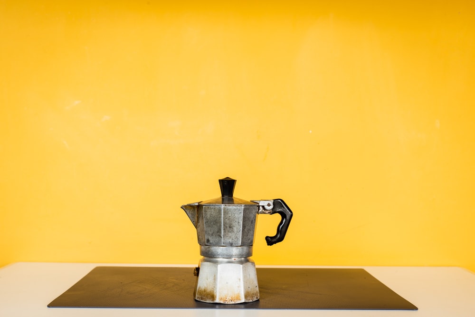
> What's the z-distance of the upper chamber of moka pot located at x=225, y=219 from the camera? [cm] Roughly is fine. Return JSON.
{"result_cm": 98}
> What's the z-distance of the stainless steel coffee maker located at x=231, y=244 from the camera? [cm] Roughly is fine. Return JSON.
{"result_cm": 98}
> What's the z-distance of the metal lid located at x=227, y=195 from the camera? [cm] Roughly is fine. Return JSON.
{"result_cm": 101}
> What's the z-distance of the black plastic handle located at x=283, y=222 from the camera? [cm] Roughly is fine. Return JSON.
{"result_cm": 101}
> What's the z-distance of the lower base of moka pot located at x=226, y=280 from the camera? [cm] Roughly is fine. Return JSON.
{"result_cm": 98}
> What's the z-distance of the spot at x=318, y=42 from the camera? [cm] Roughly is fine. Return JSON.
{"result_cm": 129}
